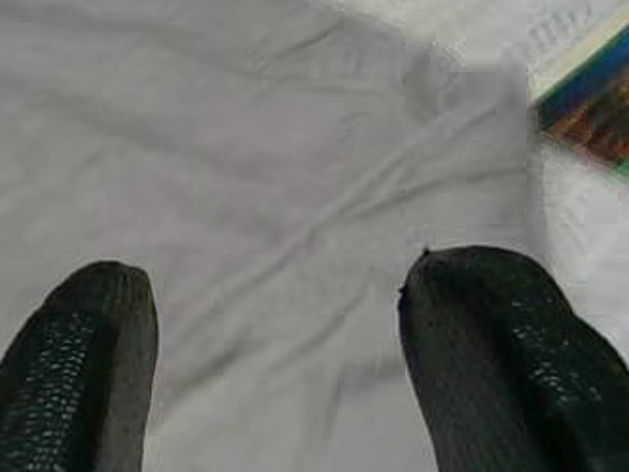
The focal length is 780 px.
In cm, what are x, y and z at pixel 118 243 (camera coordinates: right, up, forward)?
(-13.0, -0.5, 49.9)

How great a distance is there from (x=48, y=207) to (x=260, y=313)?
0.216 m

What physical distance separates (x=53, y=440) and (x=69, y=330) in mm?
14

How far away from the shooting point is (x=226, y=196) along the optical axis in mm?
516

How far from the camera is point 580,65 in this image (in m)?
0.613

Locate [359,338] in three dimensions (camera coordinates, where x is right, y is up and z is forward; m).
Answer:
(0.021, -0.049, 0.378)

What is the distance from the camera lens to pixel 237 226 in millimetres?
493

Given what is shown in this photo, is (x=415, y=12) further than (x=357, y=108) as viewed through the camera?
Yes

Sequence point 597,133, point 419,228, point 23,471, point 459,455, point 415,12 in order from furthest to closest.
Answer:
point 415,12 > point 597,133 > point 419,228 > point 459,455 > point 23,471

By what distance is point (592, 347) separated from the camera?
7.3cm

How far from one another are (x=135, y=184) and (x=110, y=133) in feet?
0.214

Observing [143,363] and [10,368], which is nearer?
[10,368]

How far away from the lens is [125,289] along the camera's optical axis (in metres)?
0.085

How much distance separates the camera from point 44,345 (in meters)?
0.071

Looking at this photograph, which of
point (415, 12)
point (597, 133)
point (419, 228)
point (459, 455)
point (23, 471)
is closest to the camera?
point (23, 471)

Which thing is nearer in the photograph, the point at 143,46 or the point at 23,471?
the point at 23,471

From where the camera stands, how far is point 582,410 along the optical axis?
0.067 m

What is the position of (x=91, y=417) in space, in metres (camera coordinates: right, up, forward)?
(-0.019, -0.016, 0.065)

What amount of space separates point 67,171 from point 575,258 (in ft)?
1.147

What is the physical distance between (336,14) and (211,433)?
1.441 feet

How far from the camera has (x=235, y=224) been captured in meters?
0.495

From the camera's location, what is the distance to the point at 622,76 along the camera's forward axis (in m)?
0.601

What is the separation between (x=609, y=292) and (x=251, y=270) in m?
0.208
